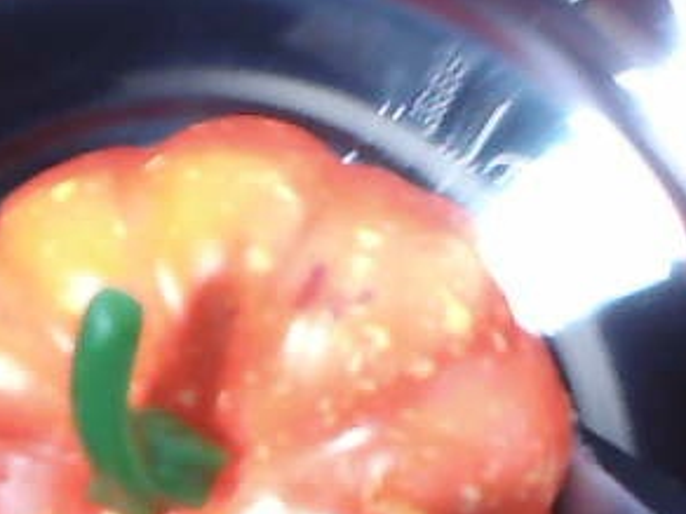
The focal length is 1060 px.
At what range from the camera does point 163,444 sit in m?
0.099

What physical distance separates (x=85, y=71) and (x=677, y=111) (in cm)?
9.3

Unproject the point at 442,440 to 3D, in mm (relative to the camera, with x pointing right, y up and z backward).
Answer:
(10, -19, -111)

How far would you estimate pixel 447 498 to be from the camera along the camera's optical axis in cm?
11.1

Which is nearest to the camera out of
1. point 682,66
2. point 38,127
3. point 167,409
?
point 167,409

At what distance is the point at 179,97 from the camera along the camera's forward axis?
0.181 metres

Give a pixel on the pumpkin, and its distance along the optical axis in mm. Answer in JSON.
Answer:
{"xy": [250, 475], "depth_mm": 110}

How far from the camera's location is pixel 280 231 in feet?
0.367

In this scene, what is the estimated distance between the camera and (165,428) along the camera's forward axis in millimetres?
101

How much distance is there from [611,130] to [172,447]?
9.5cm

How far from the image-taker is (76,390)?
0.090 meters

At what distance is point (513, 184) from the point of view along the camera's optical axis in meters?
0.178

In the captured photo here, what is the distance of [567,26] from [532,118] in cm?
1.8

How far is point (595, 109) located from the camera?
0.545 feet

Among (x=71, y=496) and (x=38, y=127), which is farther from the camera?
(x=38, y=127)

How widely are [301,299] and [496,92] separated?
0.077 m

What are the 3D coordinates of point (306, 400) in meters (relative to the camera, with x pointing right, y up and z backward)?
(-0.004, -0.015, -0.109)

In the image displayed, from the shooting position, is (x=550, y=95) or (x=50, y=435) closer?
(x=50, y=435)
